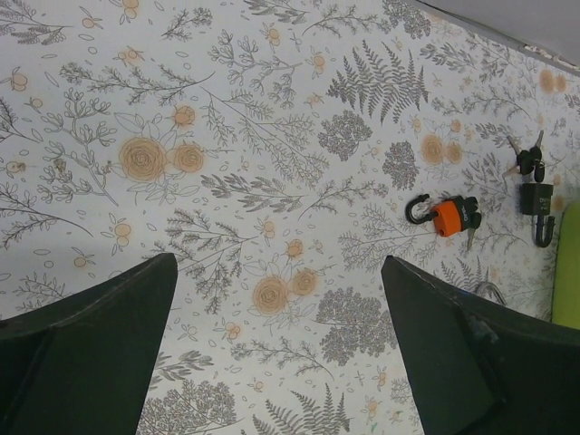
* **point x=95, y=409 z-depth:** 8.7 cm
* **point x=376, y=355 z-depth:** 43.0 cm
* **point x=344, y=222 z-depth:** 40.9 cm
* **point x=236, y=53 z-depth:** 35.4 cm
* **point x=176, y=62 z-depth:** 32.9 cm
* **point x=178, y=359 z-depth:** 33.1 cm
